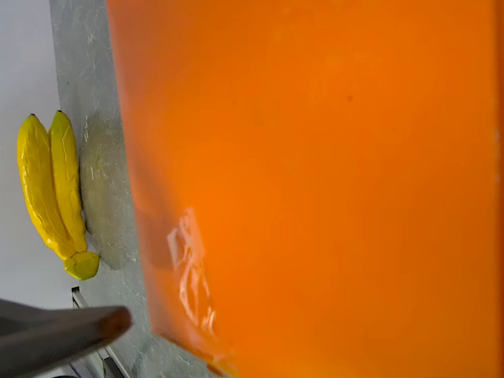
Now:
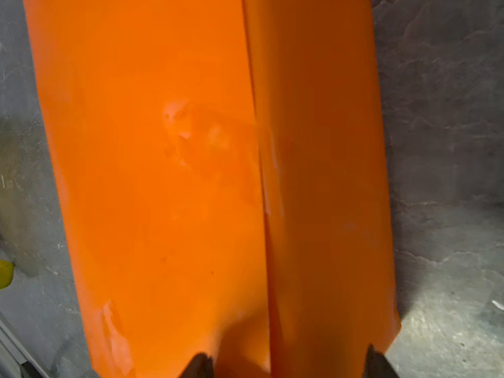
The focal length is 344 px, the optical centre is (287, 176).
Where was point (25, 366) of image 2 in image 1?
[107, 361]
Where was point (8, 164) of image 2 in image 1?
[96, 154]
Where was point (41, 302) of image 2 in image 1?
[121, 293]
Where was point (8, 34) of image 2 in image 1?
[98, 22]
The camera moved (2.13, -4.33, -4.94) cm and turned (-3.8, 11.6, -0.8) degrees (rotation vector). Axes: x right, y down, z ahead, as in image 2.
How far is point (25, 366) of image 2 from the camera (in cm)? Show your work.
Match in image 1: (107, 361)
Lens distortion: small, but non-square pixels can throw off triangulation
Depth ≈ 49.8 cm
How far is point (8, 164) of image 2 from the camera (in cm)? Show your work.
Match in image 1: (96, 154)
Lens distortion: small
Corrected for the turn = (96, 154) rotated by (3.8, -11.6, 0.8) degrees = (-10, 122)
Parallax in y = 122 - 164 = -42 px
Pixels from centre = 122 - 176 = -54 px
Depth = (focal length · move down - pixels from centre · move ahead) / parallax = (344 · (-4.33) - (-54) · (-4.94)) / (-42) = (-1489.52 - 266.76) / (-42) = -1756.28 / (-42) = 41.8 cm
